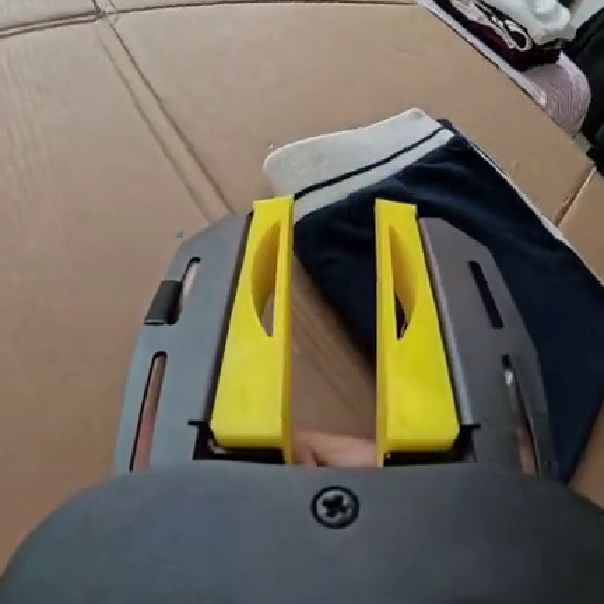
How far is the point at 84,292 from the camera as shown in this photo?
0.890ft

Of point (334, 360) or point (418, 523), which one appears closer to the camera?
point (418, 523)

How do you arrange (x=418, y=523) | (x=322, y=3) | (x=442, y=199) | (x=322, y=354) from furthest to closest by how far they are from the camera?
(x=322, y=3), (x=442, y=199), (x=322, y=354), (x=418, y=523)

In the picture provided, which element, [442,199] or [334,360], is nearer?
[334,360]

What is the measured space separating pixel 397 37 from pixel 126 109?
56.4cm

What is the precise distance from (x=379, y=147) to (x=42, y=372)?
13.99 inches

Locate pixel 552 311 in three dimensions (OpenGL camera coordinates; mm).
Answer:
(280, -23, -395)

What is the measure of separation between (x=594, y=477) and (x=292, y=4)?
0.83m

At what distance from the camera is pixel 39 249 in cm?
26.9

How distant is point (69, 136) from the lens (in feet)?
1.03

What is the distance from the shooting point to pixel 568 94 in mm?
958

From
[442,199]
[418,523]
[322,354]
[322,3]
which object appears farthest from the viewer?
[322,3]

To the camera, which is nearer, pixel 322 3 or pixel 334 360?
pixel 334 360

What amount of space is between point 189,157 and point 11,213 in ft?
0.56

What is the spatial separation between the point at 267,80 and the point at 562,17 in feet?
3.49

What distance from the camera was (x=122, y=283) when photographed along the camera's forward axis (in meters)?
0.28

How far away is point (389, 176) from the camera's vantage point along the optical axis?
1.180 feet

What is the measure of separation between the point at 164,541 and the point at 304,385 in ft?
0.83

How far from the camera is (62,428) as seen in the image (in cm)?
23.2

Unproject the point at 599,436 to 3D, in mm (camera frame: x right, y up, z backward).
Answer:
(348, -185, -390)

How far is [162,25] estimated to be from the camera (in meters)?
0.42

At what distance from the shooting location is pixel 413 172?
37.5 centimetres

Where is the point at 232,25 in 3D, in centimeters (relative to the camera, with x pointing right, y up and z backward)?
(-10.6, 38.6, -46.5)
